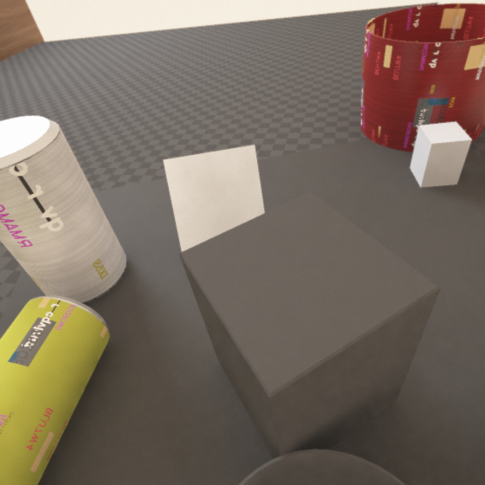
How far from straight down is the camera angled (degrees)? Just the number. 47
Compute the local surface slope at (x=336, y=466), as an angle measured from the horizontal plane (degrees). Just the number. 78
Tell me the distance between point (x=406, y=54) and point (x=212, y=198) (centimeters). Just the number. 21.0
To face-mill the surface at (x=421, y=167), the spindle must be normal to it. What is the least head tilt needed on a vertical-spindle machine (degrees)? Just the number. 89
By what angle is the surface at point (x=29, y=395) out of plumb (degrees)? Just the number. 45
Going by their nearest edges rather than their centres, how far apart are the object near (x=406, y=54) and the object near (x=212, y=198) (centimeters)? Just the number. 16.3
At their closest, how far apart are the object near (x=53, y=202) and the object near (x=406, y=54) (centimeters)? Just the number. 27.5
